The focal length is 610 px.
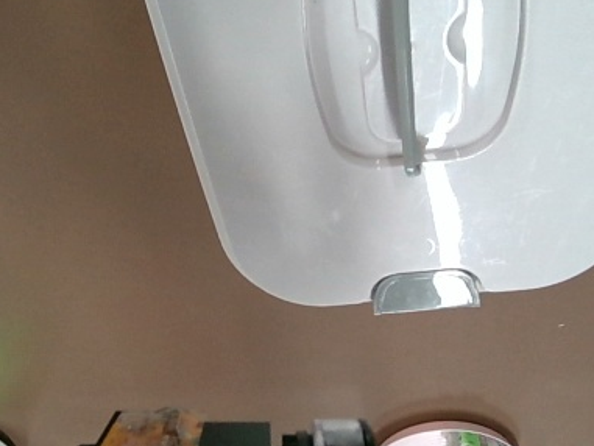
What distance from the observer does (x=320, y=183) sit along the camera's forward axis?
1.079 feet

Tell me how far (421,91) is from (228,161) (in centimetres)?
10.5

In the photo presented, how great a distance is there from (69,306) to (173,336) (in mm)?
111

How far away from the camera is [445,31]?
281 millimetres

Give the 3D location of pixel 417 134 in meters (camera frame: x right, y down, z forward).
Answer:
(0.060, -0.044, 0.310)

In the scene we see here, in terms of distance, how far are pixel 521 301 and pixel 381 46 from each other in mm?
370

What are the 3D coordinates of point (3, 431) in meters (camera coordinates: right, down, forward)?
(-0.377, 0.267, 0.744)

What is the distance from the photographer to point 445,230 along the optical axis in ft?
1.124

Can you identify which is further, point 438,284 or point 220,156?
point 438,284

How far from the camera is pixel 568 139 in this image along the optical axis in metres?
0.307

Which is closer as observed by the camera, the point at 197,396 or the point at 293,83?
the point at 293,83

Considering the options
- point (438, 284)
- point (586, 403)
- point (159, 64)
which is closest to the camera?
point (438, 284)

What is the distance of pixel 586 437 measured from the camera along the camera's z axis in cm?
68.5

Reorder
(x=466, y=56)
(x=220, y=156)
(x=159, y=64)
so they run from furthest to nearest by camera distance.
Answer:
1. (x=159, y=64)
2. (x=220, y=156)
3. (x=466, y=56)

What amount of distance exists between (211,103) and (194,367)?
41.4 centimetres

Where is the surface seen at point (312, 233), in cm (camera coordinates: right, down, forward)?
(0.9, 0.6, 34.9)

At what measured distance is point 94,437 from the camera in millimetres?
740

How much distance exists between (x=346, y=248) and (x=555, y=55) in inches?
5.72

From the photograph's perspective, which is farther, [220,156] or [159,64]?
[159,64]

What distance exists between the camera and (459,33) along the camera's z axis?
28.2 centimetres

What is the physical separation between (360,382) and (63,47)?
43.8 centimetres

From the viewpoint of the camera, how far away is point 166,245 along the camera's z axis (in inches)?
21.83

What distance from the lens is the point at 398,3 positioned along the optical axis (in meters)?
0.267
